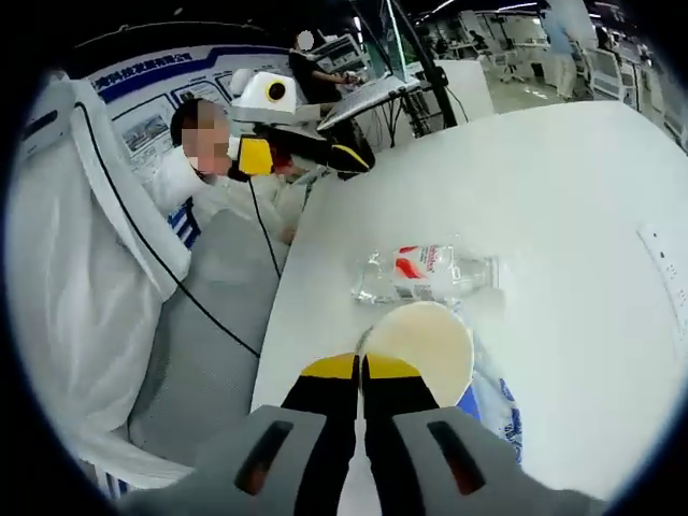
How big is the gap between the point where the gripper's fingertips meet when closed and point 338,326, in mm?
152

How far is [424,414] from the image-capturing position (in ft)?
0.17

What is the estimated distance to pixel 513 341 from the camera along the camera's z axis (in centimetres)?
16.3

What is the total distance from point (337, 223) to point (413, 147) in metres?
0.27

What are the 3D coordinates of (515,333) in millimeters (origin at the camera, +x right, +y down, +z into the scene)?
(152, 79, 166)

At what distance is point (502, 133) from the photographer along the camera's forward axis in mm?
374

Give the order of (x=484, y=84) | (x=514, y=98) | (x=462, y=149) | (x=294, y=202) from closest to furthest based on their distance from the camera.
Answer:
(x=462, y=149) → (x=294, y=202) → (x=484, y=84) → (x=514, y=98)

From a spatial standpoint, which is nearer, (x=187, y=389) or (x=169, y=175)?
(x=187, y=389)

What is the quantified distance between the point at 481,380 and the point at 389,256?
155 mm

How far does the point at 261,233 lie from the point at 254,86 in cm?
28.4

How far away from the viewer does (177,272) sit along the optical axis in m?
0.25

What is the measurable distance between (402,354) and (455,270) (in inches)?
4.53

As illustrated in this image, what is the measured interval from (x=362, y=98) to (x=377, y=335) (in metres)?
0.58

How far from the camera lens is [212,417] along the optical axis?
0.655ft

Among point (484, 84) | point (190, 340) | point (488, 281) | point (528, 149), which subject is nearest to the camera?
point (488, 281)

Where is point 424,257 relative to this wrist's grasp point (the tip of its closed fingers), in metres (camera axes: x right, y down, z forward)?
(0.054, -0.049, 0.083)

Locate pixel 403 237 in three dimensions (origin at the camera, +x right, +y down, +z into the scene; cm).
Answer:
(6.9, -2.0, 32.0)

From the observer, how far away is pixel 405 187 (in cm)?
39.9

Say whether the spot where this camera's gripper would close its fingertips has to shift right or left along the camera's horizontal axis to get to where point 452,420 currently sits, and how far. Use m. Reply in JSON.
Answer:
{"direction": "right", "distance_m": 0.017}

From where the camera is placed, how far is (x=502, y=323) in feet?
0.59

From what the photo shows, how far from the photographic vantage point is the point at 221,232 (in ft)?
1.17

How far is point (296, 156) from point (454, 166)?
0.946ft

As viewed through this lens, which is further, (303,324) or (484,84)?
(484,84)

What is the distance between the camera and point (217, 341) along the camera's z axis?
0.865ft

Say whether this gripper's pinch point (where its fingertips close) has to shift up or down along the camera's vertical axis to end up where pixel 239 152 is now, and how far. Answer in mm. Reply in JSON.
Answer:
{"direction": "up", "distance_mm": 137}

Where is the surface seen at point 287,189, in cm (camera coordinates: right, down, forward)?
(-26.0, -23.5, 82.3)

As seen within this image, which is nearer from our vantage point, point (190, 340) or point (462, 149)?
point (190, 340)
